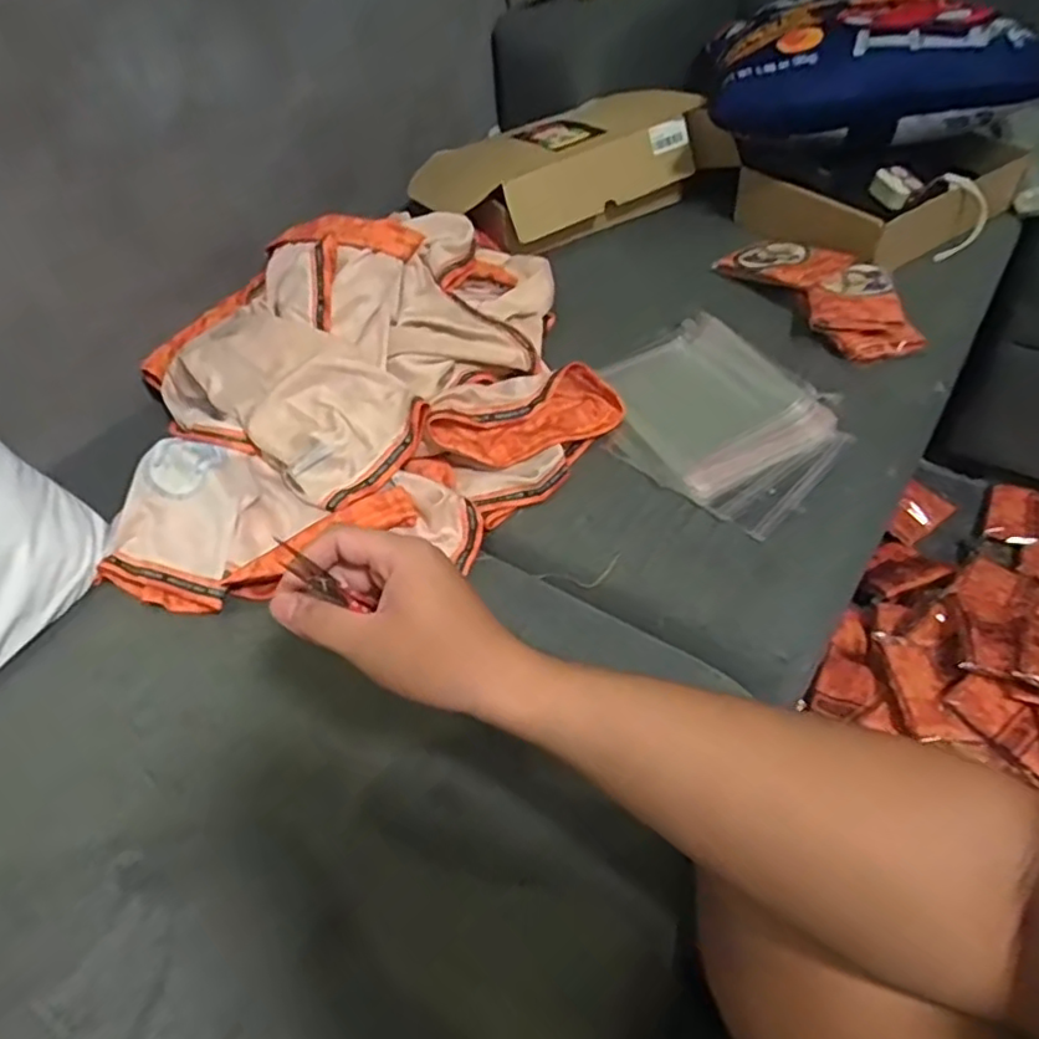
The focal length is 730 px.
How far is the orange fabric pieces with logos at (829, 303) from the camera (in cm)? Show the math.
Edge pixels: (760, 243), (920, 350)
Real size: about 21.4 cm
Apparent size = sqrt((920 - 760)^2 + (350 - 243)^2) = 192 px
Depth = focal length * real size / apparent size = 730 * 21.4 / 192 = 81.4 cm
